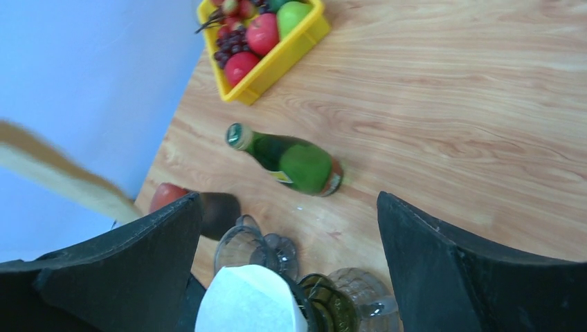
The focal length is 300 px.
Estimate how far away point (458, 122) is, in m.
0.355
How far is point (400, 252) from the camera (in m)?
0.117
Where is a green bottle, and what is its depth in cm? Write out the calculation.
Position in the image: (300, 165)
Opposite edges: (274, 176), (293, 137)
Size in pixels = √((293 - 274)² + (176 - 137)²) = 43 px
Real size ≈ 5.4 cm
Depth = focal length × real size / size in pixels = 300 × 5.4 / 43 = 37.7 cm
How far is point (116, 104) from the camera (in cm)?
74.9
